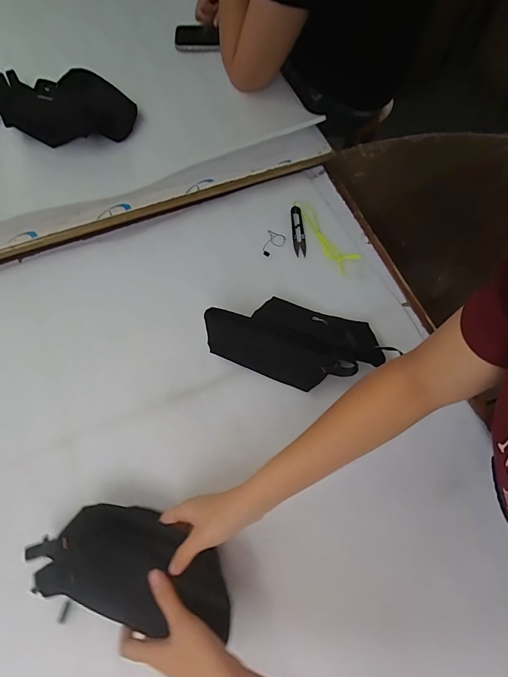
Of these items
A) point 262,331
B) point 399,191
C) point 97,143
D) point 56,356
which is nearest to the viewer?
point 262,331

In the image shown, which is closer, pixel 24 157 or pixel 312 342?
pixel 312 342

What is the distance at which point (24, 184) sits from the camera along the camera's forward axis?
2.094 feet

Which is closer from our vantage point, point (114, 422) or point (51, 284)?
point (114, 422)

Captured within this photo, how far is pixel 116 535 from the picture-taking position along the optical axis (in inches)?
16.58

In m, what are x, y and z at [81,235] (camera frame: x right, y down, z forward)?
(-0.293, -0.175, 0.629)

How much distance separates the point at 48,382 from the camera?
58.4 cm

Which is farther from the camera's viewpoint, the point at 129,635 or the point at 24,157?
the point at 24,157

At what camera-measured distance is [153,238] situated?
25.81 inches

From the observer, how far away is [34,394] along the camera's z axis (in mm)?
572

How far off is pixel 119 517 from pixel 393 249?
4.682ft

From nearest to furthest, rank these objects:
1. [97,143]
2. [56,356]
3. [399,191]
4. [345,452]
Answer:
1. [345,452]
2. [56,356]
3. [97,143]
4. [399,191]

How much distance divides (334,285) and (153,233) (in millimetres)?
332

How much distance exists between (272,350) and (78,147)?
505mm

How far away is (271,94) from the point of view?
28.27 inches

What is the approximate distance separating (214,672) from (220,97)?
899mm

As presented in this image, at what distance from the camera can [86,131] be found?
0.66 metres

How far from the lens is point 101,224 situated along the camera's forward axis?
63.0 cm

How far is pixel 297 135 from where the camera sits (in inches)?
26.36

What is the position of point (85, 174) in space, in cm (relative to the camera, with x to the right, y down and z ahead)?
(-28.7, -27.9, 62.9)

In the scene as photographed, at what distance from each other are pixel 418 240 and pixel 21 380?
144.0 cm

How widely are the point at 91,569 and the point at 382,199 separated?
126.5 cm

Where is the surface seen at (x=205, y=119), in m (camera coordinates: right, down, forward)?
(-0.111, -0.496, 0.836)
